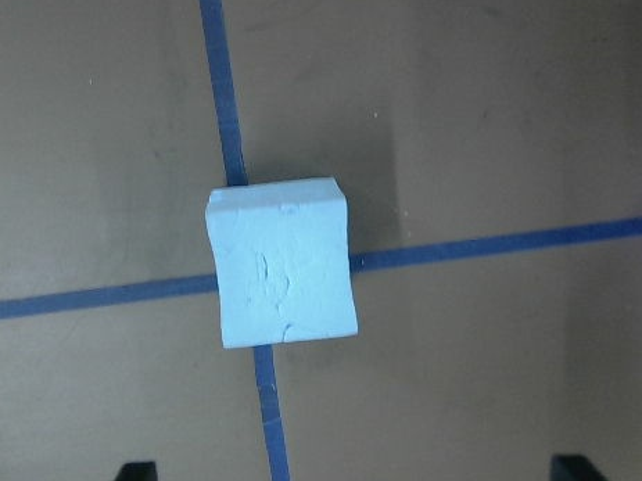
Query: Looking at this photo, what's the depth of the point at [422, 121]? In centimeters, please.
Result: 31.4 cm
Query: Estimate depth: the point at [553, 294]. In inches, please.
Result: 13.6 in
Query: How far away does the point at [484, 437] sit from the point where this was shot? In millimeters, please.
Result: 365 mm
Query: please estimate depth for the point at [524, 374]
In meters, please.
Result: 0.356 m
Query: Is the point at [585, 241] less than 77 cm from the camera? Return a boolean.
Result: true
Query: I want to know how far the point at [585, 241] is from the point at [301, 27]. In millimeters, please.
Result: 181 mm
